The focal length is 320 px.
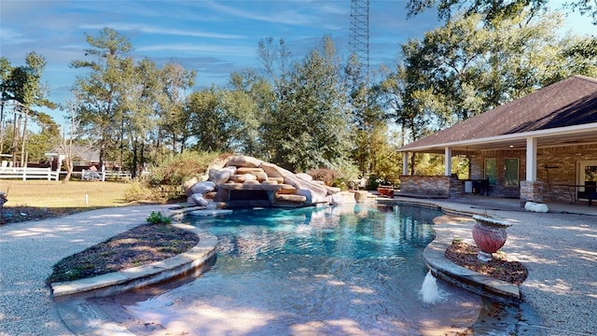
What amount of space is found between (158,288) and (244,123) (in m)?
22.7

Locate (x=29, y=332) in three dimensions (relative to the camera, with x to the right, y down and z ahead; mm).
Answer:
(-2266, 1386, 2695)

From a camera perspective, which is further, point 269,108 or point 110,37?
point 110,37

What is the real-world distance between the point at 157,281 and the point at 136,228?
10.8ft

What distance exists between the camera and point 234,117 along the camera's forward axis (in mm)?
26234

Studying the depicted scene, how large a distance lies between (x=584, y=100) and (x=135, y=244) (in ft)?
46.4

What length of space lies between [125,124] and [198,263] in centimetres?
3072

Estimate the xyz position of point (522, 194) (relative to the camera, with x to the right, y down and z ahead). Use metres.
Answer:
(8.14, 0.96, 11.61)

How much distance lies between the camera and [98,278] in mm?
3893

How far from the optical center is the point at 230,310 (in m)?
3.73

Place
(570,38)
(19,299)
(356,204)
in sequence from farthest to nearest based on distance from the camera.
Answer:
(570,38), (356,204), (19,299)

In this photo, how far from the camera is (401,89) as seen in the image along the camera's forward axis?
24938 mm

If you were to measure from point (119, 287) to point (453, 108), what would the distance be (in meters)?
23.4

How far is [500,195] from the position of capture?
16.9 metres

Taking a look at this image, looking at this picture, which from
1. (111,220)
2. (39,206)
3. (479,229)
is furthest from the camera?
(39,206)

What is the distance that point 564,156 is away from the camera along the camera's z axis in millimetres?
13938

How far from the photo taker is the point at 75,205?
11.2 m

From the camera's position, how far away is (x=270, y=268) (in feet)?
17.7

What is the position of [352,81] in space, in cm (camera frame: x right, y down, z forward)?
(429, -690, 2561)

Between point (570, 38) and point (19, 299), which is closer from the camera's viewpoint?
point (19, 299)

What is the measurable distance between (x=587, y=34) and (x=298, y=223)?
877 inches

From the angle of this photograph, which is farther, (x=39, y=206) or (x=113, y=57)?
(x=113, y=57)

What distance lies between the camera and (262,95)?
29031 mm
